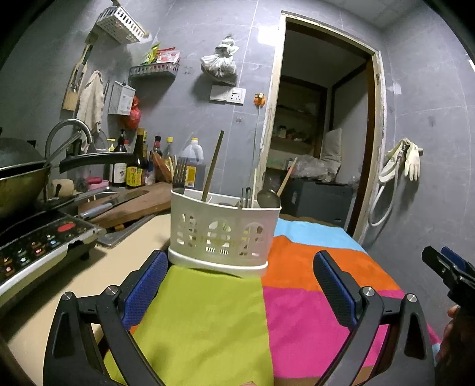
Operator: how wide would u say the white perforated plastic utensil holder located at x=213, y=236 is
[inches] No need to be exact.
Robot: 7 in
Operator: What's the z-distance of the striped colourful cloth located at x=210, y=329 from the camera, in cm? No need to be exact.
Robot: Maybe 17 cm.
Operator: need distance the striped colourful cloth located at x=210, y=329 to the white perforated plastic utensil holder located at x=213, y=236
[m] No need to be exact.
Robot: That's roughly 0.14 m.
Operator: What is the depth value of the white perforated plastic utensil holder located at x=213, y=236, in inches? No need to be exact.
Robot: I'd estimate 11 in.
